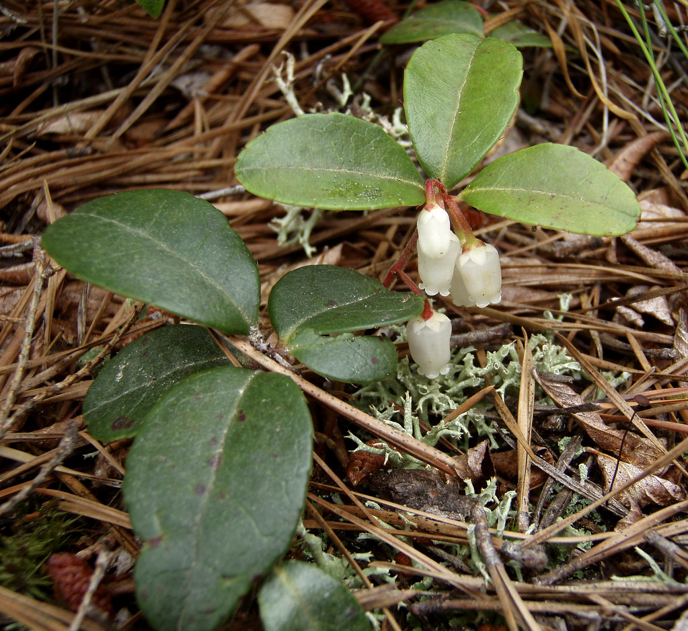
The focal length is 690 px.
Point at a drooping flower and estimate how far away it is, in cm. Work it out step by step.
Pixel: (436, 250)
Edge pixels: (435, 204), (438, 292)
Apparent size = √((438 − 435)² + (292 − 204)²) = 88 px
Actual size ≈ 1.1 cm
Distance from the camera = focal length × actual size ÷ apparent size = 690 × 1.1 ÷ 88 = 8.6 cm
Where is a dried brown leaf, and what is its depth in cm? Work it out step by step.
Pixel: (600, 428)
Edge pixels: (535, 377), (651, 463)
Apparent size = √((651 − 535)² + (463 − 377)²) = 144 px
Actual size ≈ 2.0 cm
Distance from the camera = focal length × actual size ÷ apparent size = 690 × 2.0 ÷ 144 = 9.6 cm
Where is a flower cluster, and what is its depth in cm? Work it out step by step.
Pixel: (451, 279)
Edge pixels: (432, 377), (459, 212)
Apparent size = √((459 − 432)² + (377 − 212)²) = 167 px
Actual size ≈ 2.2 cm
Distance from the camera = focal length × actual size ÷ apparent size = 690 × 2.2 ÷ 167 = 9.1 cm
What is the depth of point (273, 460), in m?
0.08
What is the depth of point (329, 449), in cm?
9.8
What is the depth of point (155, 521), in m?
0.07
